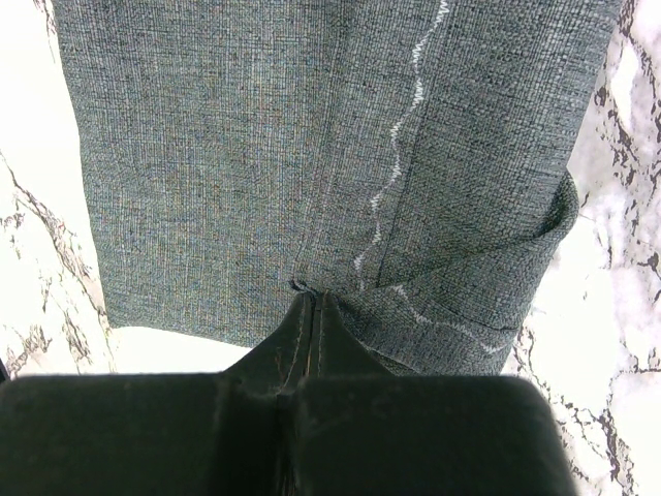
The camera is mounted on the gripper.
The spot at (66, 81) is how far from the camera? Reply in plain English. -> Measured from the camera, the spot at (66, 81) is 6in away.
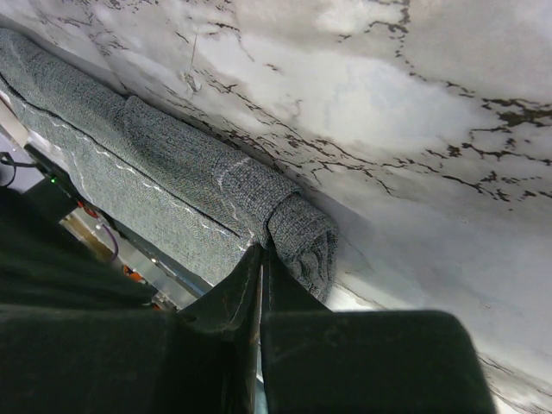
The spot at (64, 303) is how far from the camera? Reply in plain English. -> Measured from the camera, the spot at (64, 303) is 4in away.
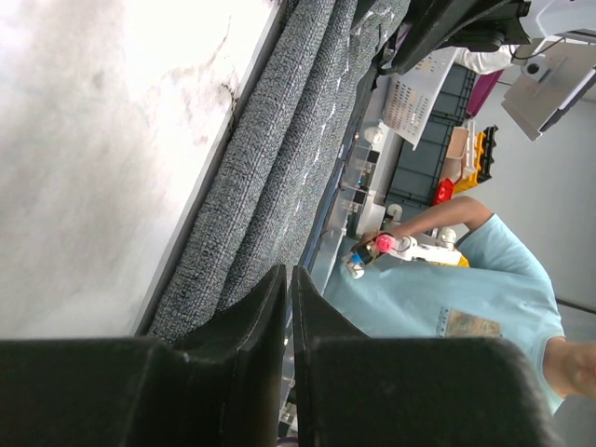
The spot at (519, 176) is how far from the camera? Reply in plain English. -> Measured from the camera, the spot at (519, 176) is 97in away.
